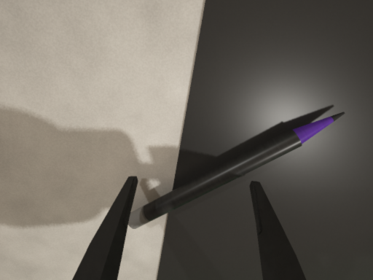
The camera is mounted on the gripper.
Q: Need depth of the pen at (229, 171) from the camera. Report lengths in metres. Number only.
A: 0.114
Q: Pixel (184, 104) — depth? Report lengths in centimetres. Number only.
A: 10.8
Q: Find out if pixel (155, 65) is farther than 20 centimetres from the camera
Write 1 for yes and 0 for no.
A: 0
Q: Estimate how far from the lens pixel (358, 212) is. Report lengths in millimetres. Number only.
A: 141
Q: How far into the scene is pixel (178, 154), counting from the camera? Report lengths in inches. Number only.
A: 4.8
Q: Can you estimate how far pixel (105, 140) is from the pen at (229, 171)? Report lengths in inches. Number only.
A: 2.7
